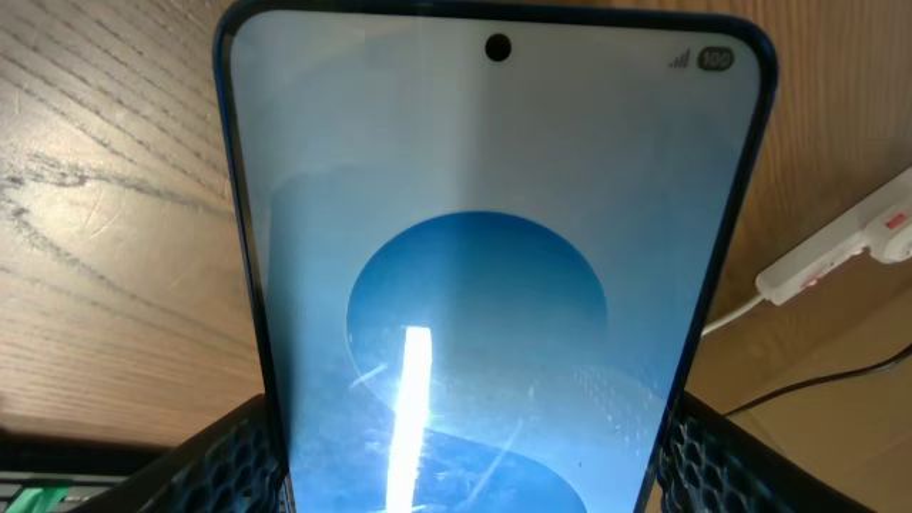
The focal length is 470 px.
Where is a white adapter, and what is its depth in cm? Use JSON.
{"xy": [872, 227], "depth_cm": 45.3}
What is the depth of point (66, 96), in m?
0.166
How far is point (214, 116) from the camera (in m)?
0.190
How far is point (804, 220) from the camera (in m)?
0.454
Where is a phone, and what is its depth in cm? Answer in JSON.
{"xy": [492, 154], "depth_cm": 6.5}
